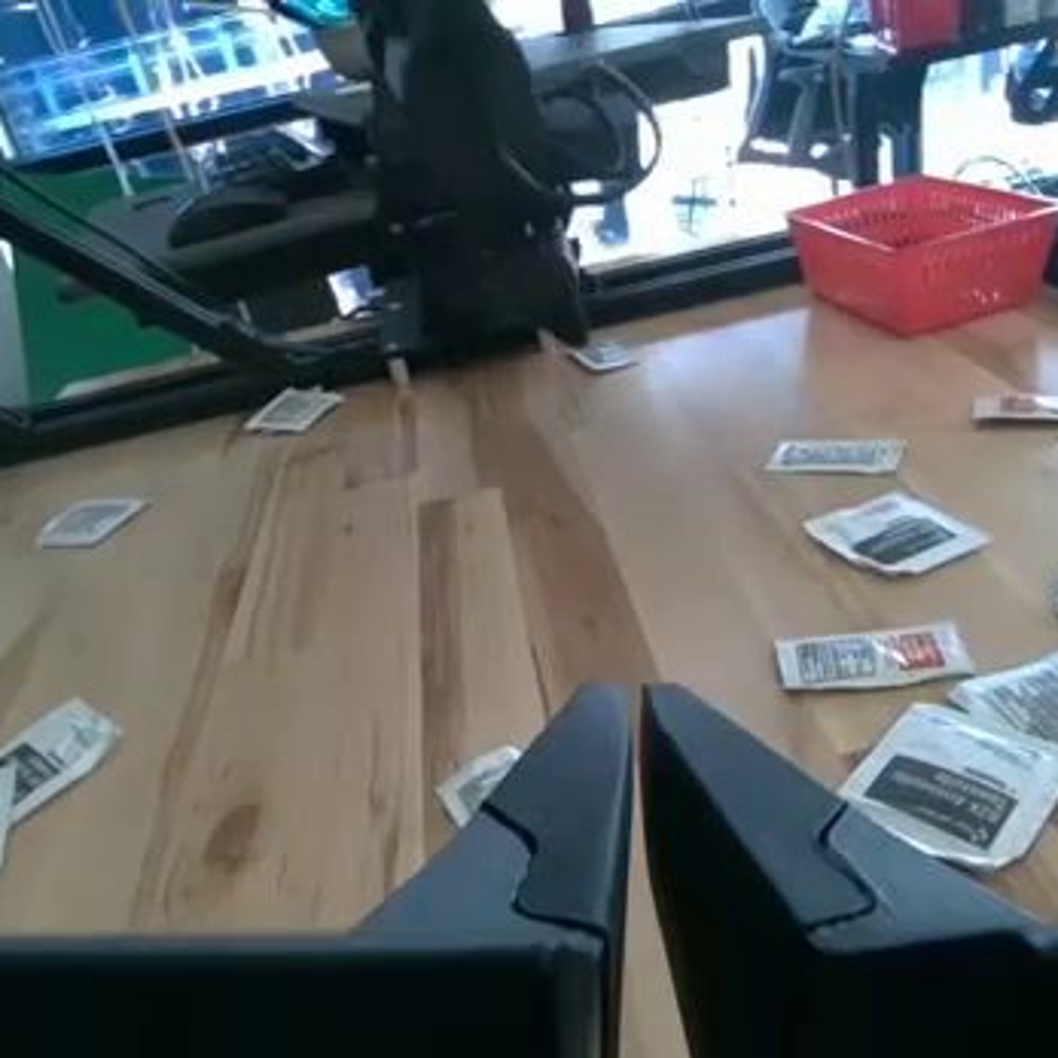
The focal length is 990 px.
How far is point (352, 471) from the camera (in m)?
0.574
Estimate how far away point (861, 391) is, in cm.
53.4
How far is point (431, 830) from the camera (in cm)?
31.2
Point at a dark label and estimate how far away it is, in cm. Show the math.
Position in the image: (928, 791)
Endpoints: (882, 770), (1001, 824)
Span in pixels = √((1001 − 882)² + (824 − 770)²) = 131 px
Actual span ≈ 3.5 cm
Depth = focal length × actual span ÷ span in pixels = 990 × 3.5 ÷ 131 = 26.5 cm
